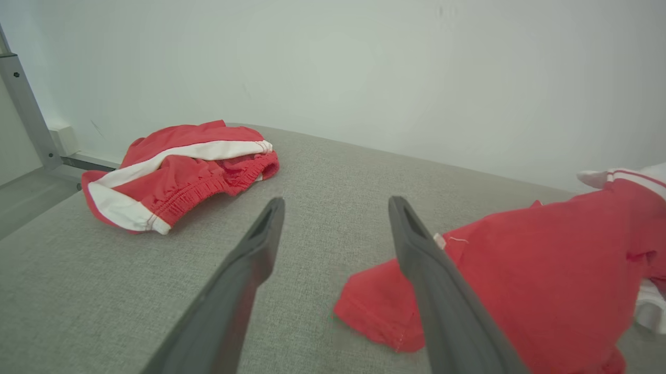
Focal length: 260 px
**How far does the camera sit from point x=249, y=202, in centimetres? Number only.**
26.8

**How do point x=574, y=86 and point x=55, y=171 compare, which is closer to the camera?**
point x=574, y=86

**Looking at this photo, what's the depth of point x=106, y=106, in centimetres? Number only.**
68.0

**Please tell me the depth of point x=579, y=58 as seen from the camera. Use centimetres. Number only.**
49.2

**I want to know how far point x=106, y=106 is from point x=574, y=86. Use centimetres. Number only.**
114.5

